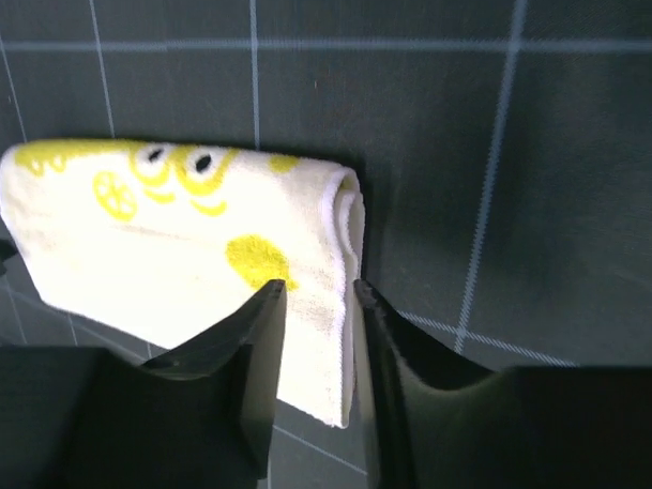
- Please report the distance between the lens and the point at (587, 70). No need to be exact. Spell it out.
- One hundred twenty-four millimetres.
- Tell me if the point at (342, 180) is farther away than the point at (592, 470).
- Yes.
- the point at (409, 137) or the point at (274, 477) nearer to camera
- The point at (409, 137).
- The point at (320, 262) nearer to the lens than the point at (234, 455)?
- No.
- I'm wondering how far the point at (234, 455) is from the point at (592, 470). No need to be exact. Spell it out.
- Fifty-nine millimetres.
